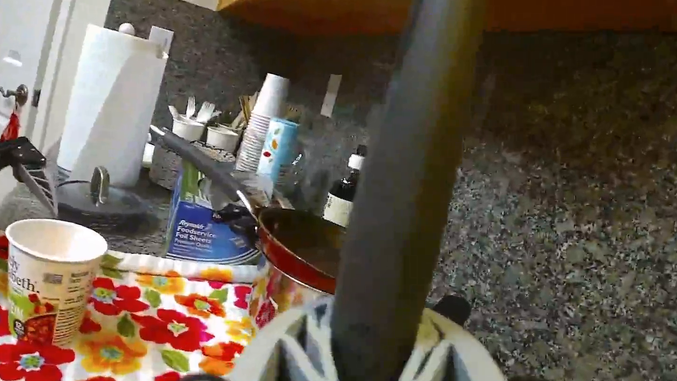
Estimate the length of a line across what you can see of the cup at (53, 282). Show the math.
Actual size ≈ 7.1 cm
Edges: (8, 271), (88, 292)
Size in pixels = sqrt((88 - 8)^2 + (292 - 271)^2) = 83 px
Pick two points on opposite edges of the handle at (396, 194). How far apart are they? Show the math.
Actual size ≈ 1.7 cm
Edges: (359, 185), (447, 207)
Size in pixels = sqrt((447 - 359)^2 + (207 - 185)^2) = 91 px
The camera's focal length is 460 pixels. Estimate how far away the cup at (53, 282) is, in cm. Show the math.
Distance from the camera = focal length * actual size / size in pixels = 460 * 7.1 / 83 = 39.3 cm
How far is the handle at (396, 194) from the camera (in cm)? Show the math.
Distance from the camera = focal length * actual size / size in pixels = 460 * 1.7 / 91 = 8.6 cm
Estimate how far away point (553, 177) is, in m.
0.541
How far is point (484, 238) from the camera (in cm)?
62.2
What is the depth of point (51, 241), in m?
0.415
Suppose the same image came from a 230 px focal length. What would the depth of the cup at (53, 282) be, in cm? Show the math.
Distance from the camera = focal length * actual size / size in pixels = 230 * 7.1 / 83 = 19.7 cm
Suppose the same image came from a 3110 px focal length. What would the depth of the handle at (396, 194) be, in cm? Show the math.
Distance from the camera = focal length * actual size / size in pixels = 3110 * 1.7 / 91 = 58.1 cm
